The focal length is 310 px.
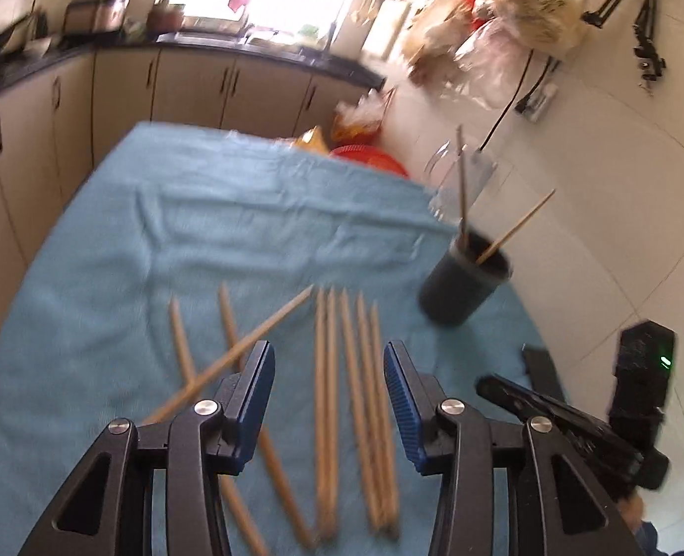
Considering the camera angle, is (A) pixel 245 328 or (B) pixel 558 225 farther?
(B) pixel 558 225

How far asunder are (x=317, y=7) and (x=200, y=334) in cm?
200.6

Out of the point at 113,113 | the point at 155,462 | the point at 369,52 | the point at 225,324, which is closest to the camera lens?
the point at 155,462

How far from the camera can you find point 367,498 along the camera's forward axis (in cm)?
18.8

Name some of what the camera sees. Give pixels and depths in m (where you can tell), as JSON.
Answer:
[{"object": "blue cloth", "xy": [134, 247], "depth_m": 0.259}, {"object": "dark cup", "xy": [464, 281], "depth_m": 0.316}, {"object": "wall", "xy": [516, 232]}]

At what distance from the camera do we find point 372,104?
114.3cm

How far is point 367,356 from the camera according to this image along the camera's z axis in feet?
0.931

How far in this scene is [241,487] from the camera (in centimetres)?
16.5

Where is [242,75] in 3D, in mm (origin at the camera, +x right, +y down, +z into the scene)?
(-441, -918, 1107)

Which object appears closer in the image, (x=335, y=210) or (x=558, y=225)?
(x=335, y=210)

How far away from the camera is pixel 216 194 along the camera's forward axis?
0.366 m

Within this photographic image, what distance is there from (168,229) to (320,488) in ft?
0.965

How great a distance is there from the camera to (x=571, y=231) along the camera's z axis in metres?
0.494

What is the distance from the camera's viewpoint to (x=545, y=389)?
337mm

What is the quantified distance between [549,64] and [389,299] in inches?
28.31

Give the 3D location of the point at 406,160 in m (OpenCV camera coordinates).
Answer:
(0.247, -0.443, 1.075)

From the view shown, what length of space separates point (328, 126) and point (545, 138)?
1.105 metres

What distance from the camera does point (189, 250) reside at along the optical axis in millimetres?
288
